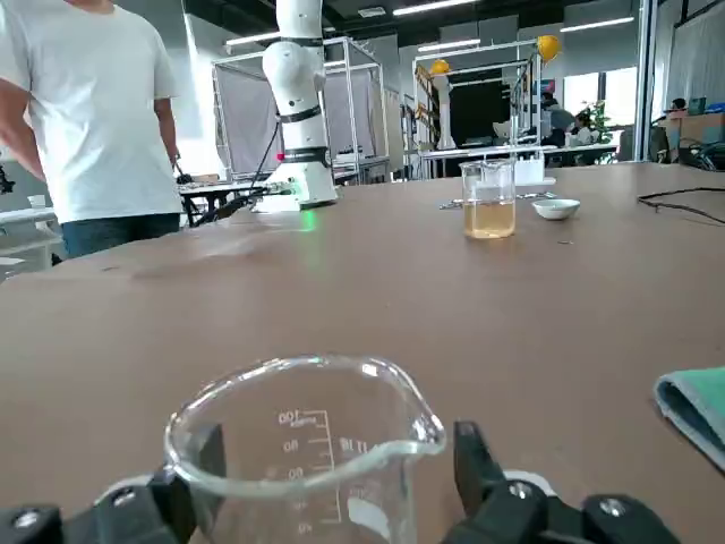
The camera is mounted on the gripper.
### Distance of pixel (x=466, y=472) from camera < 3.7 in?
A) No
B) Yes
A

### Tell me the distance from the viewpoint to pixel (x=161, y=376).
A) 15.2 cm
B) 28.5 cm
B

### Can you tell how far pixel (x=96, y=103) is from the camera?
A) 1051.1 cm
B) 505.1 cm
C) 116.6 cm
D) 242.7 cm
C

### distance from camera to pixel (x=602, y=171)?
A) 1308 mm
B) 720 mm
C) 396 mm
A

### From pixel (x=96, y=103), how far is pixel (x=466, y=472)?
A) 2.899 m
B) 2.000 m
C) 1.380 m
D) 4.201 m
C

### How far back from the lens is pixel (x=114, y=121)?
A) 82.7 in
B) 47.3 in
B

